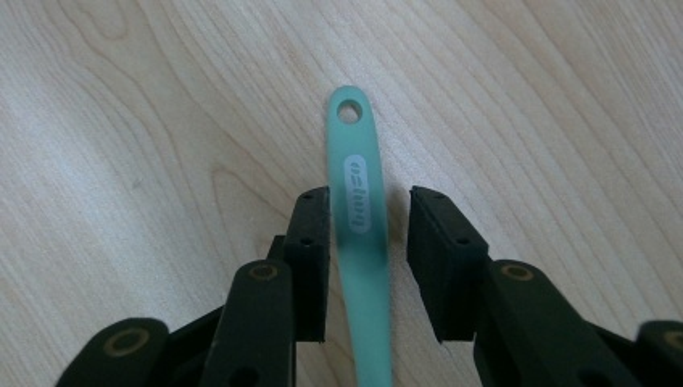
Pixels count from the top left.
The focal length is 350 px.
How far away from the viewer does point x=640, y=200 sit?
12.1 cm
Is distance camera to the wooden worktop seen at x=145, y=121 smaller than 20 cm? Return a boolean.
true
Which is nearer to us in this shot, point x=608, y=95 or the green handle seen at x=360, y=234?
the green handle seen at x=360, y=234
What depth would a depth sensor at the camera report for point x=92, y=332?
12.1 cm
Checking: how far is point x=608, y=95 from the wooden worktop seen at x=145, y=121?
15.8 cm
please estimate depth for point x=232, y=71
11.8 cm
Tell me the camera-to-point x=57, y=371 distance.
12.1 cm
